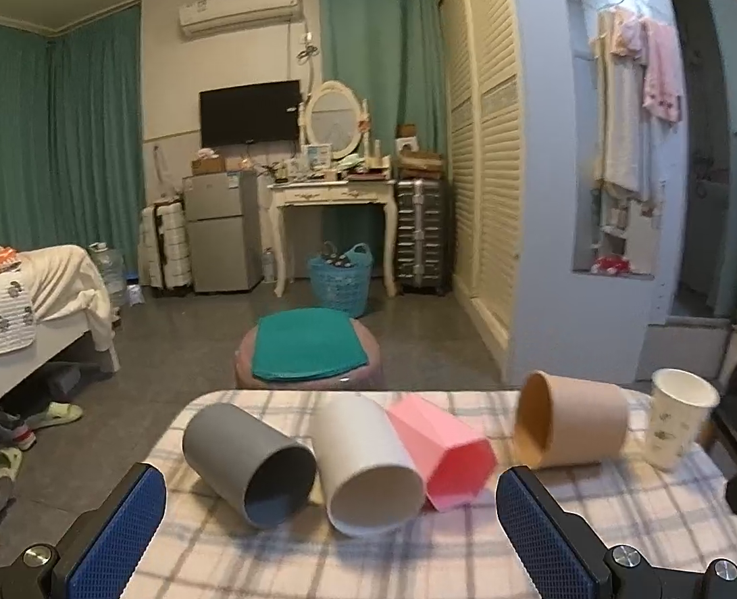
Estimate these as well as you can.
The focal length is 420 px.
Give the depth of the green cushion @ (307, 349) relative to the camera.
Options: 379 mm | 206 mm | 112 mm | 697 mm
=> 697 mm
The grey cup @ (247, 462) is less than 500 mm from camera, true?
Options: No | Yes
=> Yes
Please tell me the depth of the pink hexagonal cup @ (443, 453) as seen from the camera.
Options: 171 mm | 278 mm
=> 278 mm
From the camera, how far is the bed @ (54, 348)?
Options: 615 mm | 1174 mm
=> 1174 mm
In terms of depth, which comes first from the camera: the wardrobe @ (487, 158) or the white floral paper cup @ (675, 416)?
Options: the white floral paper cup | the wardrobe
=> the white floral paper cup
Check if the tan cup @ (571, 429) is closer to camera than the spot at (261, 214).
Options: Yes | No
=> Yes
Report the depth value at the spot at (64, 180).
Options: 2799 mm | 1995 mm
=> 2799 mm
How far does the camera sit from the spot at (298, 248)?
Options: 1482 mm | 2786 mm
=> 2786 mm
